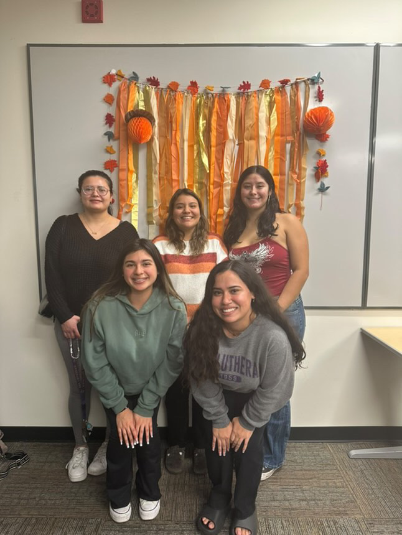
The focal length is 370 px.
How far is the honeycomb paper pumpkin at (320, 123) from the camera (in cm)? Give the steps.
Edge pixels: (321, 105), (321, 142)
Actual size ≈ 19.4 cm
Apparent size = 142 - 105 = 37 px
Distance = focal length · actual size / apparent size = 370 · 19.4 / 37 = 194.0 cm
